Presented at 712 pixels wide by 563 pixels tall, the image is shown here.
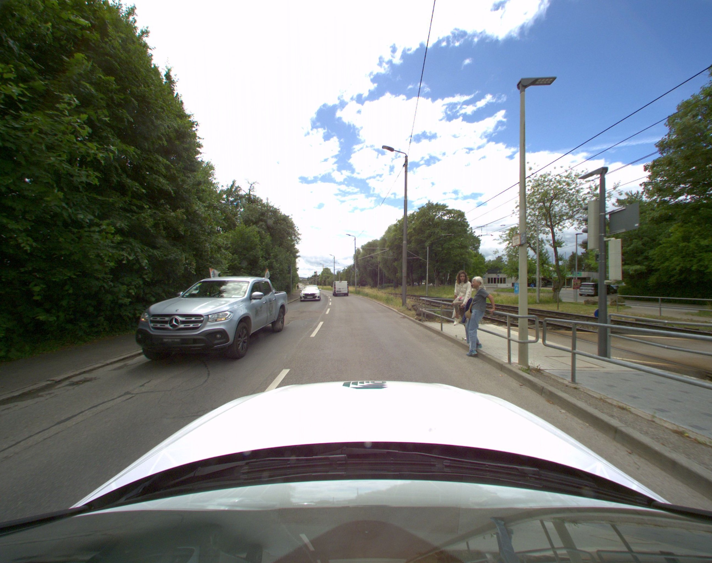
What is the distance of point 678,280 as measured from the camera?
25.4 metres

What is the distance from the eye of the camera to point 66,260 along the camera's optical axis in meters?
5.74

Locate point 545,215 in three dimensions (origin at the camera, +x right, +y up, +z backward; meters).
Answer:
(16.30, 5.64, -23.56)

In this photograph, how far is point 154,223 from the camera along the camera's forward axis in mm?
7736

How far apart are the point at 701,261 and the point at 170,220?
3701 cm

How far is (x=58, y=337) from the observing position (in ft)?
20.6

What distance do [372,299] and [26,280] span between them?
20.2 metres

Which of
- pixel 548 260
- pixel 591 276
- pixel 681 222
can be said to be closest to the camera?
pixel 681 222

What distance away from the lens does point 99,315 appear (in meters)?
7.31

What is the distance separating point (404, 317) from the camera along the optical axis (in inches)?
444

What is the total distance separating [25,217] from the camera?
15.9 ft

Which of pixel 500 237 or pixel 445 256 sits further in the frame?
pixel 445 256

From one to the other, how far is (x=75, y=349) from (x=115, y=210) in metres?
3.44

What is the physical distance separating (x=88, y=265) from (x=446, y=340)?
873cm

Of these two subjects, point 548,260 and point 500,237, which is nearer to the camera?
point 548,260

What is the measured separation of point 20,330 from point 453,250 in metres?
44.3

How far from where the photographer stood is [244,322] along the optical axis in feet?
18.9

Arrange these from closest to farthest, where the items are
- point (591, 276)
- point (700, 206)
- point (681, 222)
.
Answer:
point (700, 206) → point (681, 222) → point (591, 276)

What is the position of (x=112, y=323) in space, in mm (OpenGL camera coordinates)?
(-7296, -1255, -7827)

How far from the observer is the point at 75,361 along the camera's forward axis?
5162mm

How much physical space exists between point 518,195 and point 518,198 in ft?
0.23

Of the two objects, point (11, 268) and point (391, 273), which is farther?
point (391, 273)

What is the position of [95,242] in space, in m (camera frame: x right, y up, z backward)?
(-5.91, 0.83, -5.94)
